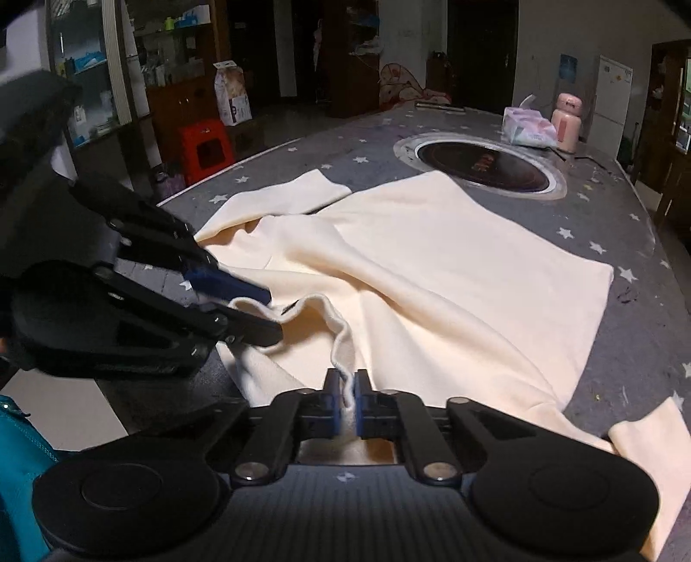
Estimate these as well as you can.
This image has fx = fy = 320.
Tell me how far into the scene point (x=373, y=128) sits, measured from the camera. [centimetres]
63.3 centimetres.

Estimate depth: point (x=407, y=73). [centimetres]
334.0 centimetres.

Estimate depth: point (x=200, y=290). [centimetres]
17.4 centimetres.

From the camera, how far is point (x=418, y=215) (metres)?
0.319 metres.

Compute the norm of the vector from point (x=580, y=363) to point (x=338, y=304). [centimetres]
18.4 centimetres.

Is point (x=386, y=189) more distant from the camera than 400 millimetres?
No.

